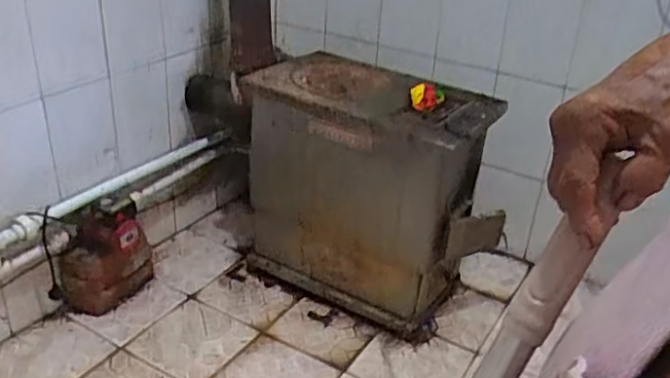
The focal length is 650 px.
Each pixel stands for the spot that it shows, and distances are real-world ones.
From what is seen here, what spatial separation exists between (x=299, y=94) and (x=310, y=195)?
305 millimetres

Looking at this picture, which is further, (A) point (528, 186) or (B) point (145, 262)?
(A) point (528, 186)

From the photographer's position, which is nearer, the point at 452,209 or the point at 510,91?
the point at 452,209

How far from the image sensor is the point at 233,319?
68.08 inches

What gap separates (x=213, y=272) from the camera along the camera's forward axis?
1.90m

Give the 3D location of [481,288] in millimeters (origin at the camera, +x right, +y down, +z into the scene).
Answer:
(426, 290, 1887)

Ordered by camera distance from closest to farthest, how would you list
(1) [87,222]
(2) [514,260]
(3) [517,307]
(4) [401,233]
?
(3) [517,307]
(1) [87,222]
(4) [401,233]
(2) [514,260]

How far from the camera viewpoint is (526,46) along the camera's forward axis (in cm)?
180.2

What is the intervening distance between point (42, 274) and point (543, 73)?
143.6 cm

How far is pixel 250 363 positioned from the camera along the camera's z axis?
1.59 metres

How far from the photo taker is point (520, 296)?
40.8 cm

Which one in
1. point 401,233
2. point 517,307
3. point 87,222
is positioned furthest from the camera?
point 401,233

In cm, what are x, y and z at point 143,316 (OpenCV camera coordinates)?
(-50.1, 33.2, 169.8)

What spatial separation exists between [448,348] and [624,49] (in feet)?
3.29

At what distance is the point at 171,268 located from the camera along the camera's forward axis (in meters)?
1.87

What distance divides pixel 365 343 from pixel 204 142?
2.439ft

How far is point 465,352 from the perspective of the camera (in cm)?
166.7

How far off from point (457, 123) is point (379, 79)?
0.25 m

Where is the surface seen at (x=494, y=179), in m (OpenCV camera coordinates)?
(0.468, -0.027, 1.908)

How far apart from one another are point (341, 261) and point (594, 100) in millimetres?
1399

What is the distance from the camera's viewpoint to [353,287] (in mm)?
1744

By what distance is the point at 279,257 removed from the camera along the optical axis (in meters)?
1.84
